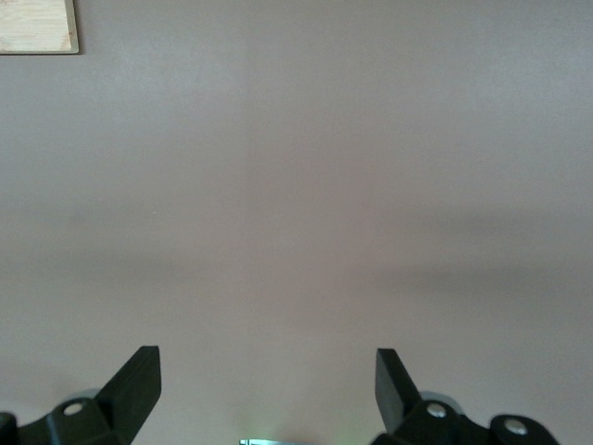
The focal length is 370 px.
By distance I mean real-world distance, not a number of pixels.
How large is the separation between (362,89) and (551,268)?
37.3 centimetres

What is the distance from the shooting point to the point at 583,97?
468mm

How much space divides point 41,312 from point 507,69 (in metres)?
0.792

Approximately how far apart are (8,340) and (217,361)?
1.208 feet

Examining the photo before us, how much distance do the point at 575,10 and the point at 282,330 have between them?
57.9cm

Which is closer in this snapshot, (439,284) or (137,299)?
(439,284)

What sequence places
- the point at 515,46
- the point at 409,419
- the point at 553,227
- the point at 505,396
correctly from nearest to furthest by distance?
the point at 409,419, the point at 515,46, the point at 553,227, the point at 505,396

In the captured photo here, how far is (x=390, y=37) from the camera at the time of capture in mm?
467

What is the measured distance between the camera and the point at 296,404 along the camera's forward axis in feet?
2.024

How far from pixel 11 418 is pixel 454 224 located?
0.518 meters

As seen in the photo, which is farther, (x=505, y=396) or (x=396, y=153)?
(x=505, y=396)

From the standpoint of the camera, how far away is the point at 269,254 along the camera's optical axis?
554 millimetres

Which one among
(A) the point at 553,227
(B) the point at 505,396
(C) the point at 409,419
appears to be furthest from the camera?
(B) the point at 505,396

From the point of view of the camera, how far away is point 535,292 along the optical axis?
0.537 metres

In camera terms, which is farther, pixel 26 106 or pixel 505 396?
pixel 505 396

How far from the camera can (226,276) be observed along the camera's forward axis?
56.7 centimetres

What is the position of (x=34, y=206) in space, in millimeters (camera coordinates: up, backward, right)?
(25, -562, -405)

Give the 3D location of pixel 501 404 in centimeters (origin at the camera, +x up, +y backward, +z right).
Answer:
(-29.5, -58.8, 33.1)

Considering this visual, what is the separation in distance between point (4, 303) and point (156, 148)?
1.262 ft

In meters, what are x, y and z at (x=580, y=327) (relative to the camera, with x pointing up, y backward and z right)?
(-0.158, -0.545, 0.425)

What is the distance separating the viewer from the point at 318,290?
562 millimetres

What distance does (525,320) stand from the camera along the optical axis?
54.9 cm

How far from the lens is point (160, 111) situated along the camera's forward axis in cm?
51.3
